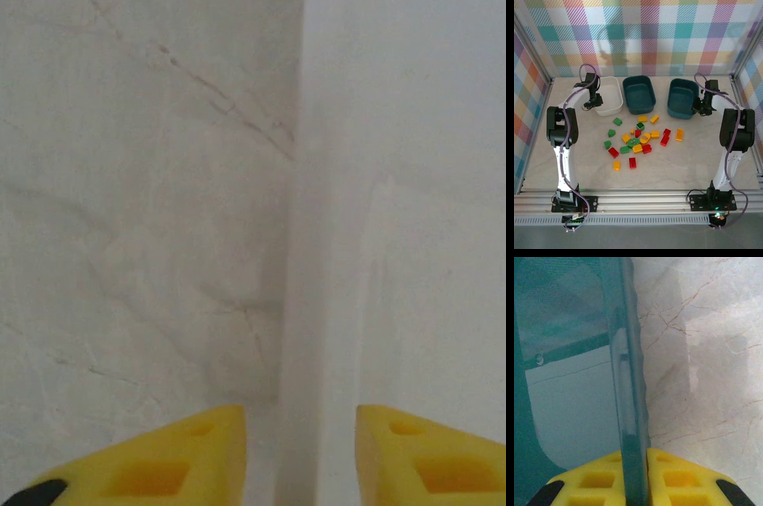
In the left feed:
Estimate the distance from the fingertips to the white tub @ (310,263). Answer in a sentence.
The gap from the gripper tips to the white tub @ (310,263) is around 0.048 m.

